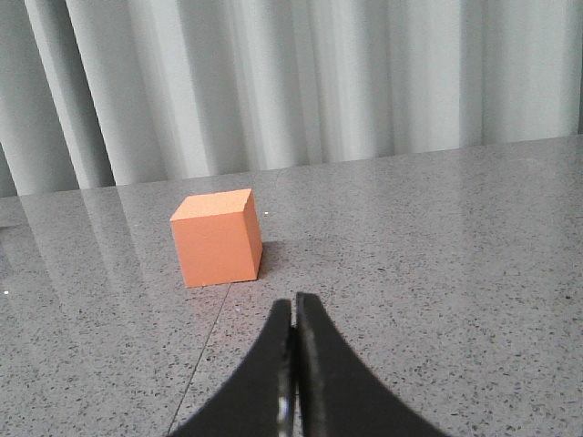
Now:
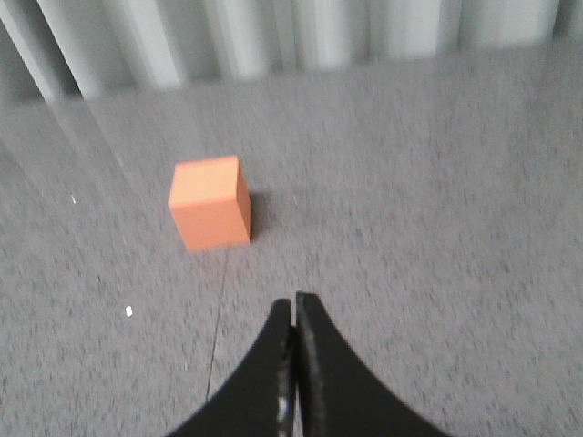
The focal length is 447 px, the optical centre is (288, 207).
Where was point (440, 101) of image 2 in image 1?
[469, 176]
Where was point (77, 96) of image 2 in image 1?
[111, 186]
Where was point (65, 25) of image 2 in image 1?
[111, 120]
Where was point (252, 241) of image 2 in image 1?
[259, 278]
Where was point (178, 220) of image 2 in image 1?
[178, 242]
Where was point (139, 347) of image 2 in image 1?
[104, 372]
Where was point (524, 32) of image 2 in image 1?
[549, 130]
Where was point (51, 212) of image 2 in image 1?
[52, 261]
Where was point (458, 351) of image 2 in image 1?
[517, 378]
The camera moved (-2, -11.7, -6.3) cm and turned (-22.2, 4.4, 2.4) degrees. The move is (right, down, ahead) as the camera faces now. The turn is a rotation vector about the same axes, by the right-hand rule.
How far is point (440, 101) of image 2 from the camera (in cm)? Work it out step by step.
In image 1: (469, 176)
Lens distortion: small
Corrected for the turn = (469, 176) rotated by (22.2, -4.4, -2.4) degrees = (442, -17)
Parallax in y = -17 - 101 = -118 px
Pixels from centre = -17 - 207 = -224 px
Depth = (focal length * move down - pixels from centre * move ahead) / parallax = (447 * (-11.7) - (-224) * (-6.3)) / (-118) = (-5229.9 - 1411.2) / (-118) = -6641.1 / (-118) = 56.3 cm
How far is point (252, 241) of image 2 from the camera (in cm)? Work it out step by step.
In image 1: (259, 278)
Lens distortion: small
Corrected for the turn = (259, 278) rotated by (22.2, -4.4, -2.4) degrees = (223, 104)
Parallax in y = 104 - 241 = -137 px
Pixels from centre = 104 - 207 = -103 px
Depth = (focal length * move down - pixels from centre * move ahead) / parallax = (447 * (-11.7) - (-103) * (-6.3)) / (-137) = (-5229.9 - 648.9) / (-137) = -5878.8 / (-137) = 42.9 cm
